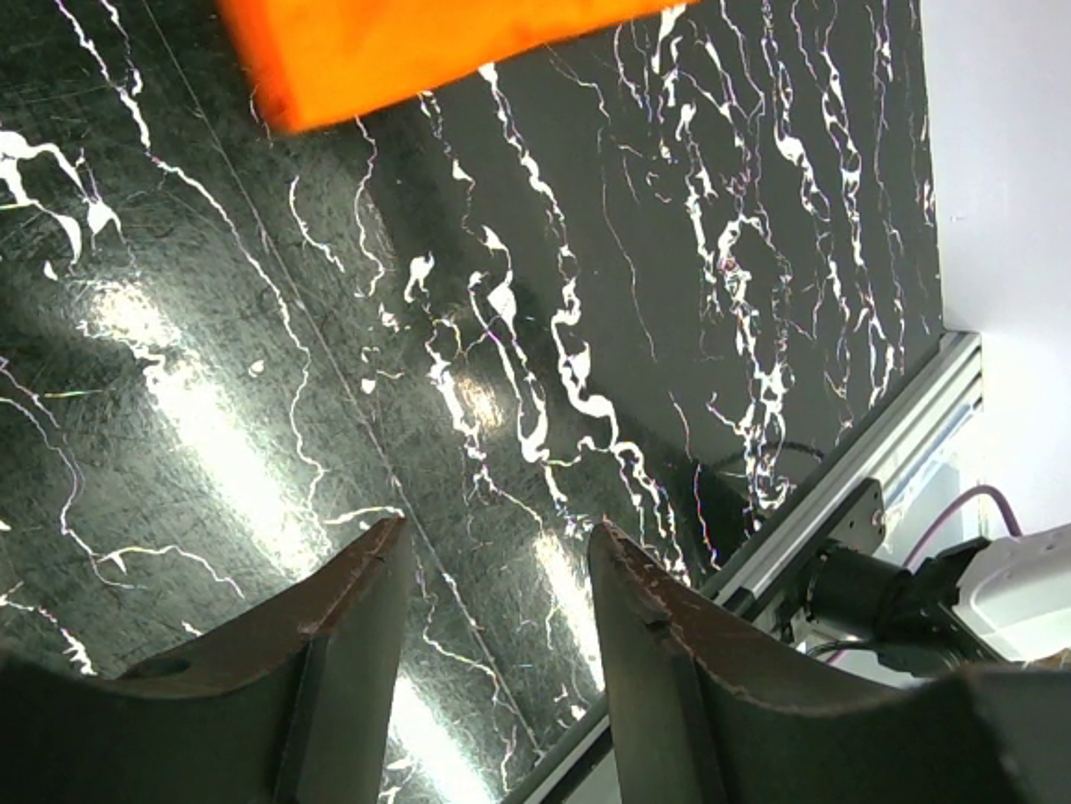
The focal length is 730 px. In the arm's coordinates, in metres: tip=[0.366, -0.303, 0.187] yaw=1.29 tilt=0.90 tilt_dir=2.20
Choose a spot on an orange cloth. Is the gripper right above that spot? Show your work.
Orange cloth: at (333, 54)
Going straight down, the gripper lands at: (232, 419)
Gap right in the image ≈ 0.034 m
Gap up in the image ≈ 0.132 m
Image right, in the arm's axes = (cos(yaw), sin(yaw)) = (cos(1.29), sin(1.29)) = (0.277, 0.961)
Image up, in the arm's axes = (-sin(yaw), cos(yaw)) = (-0.961, 0.277)
Move = gap right × image right + gap up × image up = 0.034 × (0.277, 0.961) + 0.132 × (-0.961, 0.277) = (-0.117, 0.069) m
Goal = tip + move = (0.366, -0.303) + (-0.117, 0.069) = (0.249, -0.234) m
Distance to move = √((-0.117)² + 0.069²) = 0.136 m
Lined up (within 0.02 m)? 0.136 ≥ 0.02, so no
